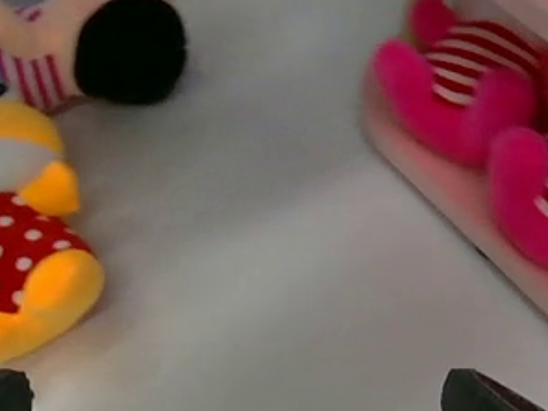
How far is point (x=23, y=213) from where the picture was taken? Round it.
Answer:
around 17 in
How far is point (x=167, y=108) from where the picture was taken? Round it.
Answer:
around 23 in
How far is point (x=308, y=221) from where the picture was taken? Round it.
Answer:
around 20 in
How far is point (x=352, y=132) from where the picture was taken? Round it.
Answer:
around 22 in
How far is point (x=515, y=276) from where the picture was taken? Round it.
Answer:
around 18 in
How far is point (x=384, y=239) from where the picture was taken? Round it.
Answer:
around 20 in
